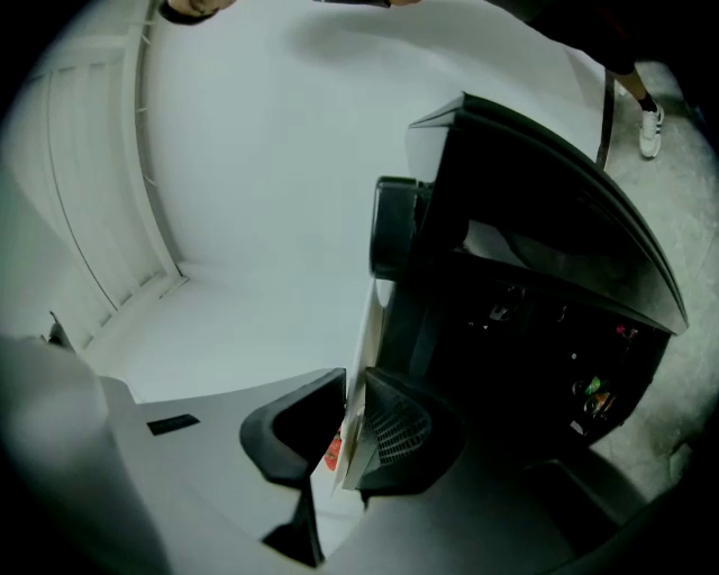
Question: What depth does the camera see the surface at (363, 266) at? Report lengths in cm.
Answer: roughly 81.9 cm

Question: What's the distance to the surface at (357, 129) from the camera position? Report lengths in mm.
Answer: roughly 492 mm

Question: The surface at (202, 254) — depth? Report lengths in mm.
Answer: roughly 950 mm

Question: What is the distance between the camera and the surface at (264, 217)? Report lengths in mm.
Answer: roughly 747 mm

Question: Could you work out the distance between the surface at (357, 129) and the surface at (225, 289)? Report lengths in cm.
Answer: roughly 128.8 cm

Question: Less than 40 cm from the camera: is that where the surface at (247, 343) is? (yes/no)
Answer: no

